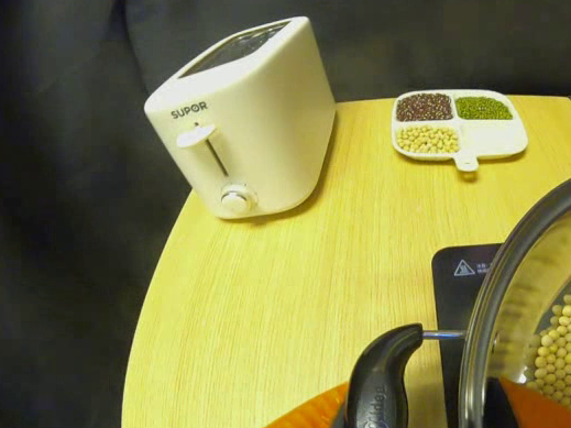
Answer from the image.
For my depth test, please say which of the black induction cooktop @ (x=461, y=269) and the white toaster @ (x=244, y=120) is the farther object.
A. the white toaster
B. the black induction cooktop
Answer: A
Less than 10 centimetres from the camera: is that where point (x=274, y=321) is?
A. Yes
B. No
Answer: B
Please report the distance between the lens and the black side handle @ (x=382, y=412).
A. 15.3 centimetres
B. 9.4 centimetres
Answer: B
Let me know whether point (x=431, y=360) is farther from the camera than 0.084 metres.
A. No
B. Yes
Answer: B
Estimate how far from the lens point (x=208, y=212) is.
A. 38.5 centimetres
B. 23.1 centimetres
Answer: A
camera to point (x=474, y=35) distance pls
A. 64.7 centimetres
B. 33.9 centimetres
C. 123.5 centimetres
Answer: B
